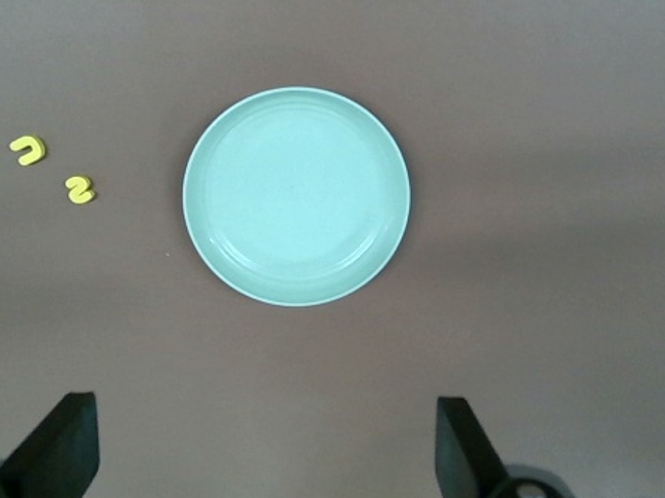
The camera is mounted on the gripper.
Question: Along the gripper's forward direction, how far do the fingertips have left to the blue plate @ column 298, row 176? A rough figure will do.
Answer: About 36 centimeters

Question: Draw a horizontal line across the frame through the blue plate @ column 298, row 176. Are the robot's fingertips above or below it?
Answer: Below

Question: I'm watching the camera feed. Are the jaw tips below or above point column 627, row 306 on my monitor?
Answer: Below

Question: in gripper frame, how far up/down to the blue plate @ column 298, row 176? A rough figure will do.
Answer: 4 centimeters up

